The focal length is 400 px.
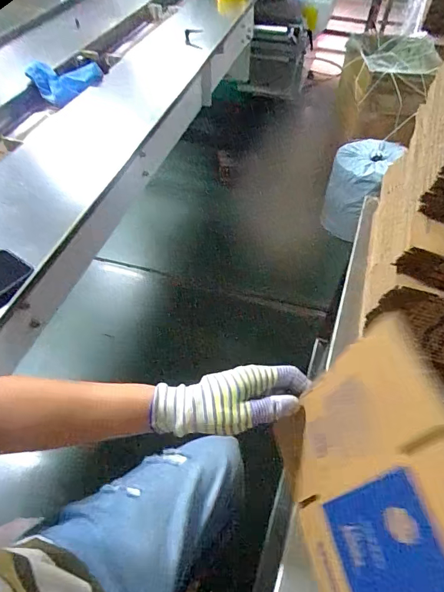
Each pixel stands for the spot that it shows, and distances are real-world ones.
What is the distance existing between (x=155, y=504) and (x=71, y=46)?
1.11 metres

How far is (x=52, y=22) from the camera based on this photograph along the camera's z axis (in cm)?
104.1

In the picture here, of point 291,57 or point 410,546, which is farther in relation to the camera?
point 291,57

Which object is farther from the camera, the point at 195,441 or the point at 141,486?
the point at 195,441

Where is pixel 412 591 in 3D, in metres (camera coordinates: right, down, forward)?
(0.126, 0.196, 0.264)

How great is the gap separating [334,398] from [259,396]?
7.4 centimetres

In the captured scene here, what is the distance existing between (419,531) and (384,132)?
217.0 centimetres

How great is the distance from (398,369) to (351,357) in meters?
0.05

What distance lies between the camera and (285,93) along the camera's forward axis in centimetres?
212.9

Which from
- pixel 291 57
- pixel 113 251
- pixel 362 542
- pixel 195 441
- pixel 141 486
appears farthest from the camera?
pixel 291 57

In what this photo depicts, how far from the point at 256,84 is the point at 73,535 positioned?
1.95 m

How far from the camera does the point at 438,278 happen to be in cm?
48.4

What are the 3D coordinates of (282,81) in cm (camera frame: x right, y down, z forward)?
(33.8, -120.3, 222.7)

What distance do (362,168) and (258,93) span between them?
0.66 meters

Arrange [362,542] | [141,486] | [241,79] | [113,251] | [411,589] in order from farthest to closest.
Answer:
[241,79] > [113,251] > [141,486] > [362,542] > [411,589]

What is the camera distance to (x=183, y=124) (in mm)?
1052

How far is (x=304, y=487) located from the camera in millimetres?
384

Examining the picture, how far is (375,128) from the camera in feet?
6.79

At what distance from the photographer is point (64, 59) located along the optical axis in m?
1.03

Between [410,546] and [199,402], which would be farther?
[199,402]

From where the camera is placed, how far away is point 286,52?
2078 millimetres

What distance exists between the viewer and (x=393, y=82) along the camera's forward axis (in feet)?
5.60

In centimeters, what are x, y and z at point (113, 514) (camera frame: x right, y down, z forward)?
(-15.2, 30.4, 55.5)
